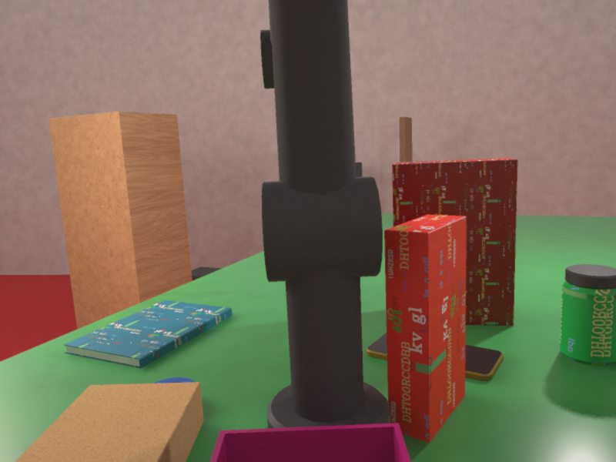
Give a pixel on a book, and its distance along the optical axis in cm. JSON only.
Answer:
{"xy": [148, 333], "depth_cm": 67.6}

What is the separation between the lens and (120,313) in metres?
0.80

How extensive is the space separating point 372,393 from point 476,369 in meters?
0.15

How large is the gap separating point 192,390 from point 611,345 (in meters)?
0.45

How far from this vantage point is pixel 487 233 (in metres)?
0.65

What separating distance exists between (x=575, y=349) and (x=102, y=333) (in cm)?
59.9

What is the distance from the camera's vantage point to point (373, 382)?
53.2 centimetres

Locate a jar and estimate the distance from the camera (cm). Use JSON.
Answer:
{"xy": [589, 314], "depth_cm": 53.3}

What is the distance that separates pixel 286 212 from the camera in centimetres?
36.2

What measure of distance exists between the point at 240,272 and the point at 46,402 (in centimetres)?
53.8

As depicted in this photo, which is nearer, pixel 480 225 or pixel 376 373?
pixel 376 373

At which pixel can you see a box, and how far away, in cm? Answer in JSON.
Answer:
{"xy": [425, 322], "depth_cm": 40.3}

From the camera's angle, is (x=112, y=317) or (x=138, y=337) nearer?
(x=138, y=337)

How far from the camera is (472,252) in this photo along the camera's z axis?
0.66 m

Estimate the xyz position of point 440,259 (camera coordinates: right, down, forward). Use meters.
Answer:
(0.112, 0.024, 0.414)

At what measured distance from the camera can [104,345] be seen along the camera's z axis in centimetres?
64.0

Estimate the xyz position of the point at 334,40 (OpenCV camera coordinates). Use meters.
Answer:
(0.020, -0.144, 0.371)

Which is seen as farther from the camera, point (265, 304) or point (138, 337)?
point (265, 304)

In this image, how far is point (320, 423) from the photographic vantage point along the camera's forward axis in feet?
1.30

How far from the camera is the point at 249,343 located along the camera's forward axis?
65.3 centimetres
